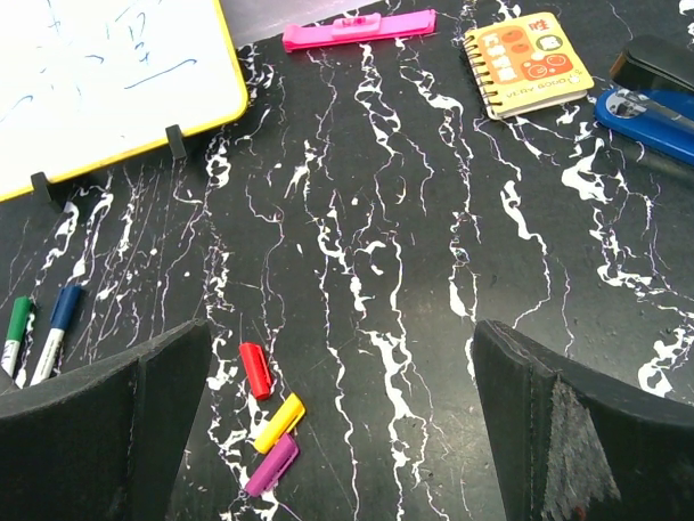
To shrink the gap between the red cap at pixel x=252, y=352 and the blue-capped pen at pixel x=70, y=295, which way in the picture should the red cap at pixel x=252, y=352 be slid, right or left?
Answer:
Left
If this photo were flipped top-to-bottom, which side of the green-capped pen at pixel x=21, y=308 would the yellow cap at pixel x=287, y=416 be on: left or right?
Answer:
Right
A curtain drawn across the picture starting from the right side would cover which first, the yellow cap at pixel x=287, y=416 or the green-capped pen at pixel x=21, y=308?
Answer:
The yellow cap
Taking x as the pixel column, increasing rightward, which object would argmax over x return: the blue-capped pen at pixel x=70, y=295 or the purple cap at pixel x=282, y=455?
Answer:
The purple cap
